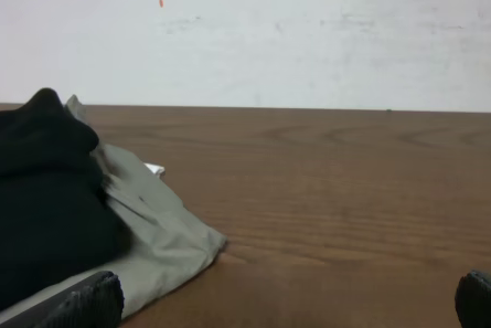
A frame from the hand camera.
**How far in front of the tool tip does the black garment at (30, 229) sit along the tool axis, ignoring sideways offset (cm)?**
Estimated 12.5 cm.

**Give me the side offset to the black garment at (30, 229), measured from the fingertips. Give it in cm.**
Close to 17.6 cm to the left.

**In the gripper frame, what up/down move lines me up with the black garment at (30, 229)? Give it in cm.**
The gripper should go 7.4 cm down.

